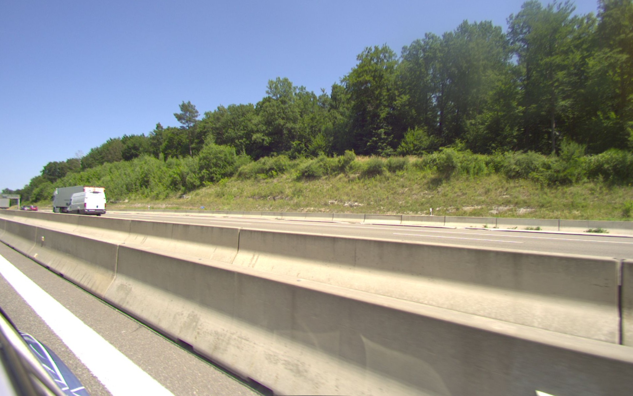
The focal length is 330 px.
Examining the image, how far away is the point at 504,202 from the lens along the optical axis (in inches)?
1060

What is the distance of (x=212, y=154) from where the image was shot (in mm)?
64943

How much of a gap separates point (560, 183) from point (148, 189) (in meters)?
74.5

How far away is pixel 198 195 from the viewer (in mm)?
61927

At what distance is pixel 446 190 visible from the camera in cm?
3138

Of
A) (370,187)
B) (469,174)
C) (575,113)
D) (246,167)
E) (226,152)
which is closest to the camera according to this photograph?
(469,174)

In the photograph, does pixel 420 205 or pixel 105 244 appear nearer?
pixel 105 244

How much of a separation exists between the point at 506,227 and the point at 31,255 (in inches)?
983

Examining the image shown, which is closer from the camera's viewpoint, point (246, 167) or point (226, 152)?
point (246, 167)

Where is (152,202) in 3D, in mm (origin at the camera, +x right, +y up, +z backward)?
(-33971, -1146, -70318)

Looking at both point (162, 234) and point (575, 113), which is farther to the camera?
point (575, 113)

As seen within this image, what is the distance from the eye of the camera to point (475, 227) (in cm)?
2373

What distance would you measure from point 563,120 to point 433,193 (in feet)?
92.6

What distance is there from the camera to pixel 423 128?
54044 millimetres

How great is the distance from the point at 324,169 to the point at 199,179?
30.8 metres

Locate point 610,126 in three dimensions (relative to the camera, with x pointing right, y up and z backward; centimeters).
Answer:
(2938, 668, -3231)

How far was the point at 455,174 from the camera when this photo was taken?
33.1m

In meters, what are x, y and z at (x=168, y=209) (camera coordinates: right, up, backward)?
(-26.76, -2.31, -61.35)

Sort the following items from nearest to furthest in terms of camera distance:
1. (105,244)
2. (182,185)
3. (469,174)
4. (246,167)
(105,244)
(469,174)
(246,167)
(182,185)

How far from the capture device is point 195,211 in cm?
5511

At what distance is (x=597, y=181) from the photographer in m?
24.9

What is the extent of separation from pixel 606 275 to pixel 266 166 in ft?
177

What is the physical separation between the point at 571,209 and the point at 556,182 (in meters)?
3.64
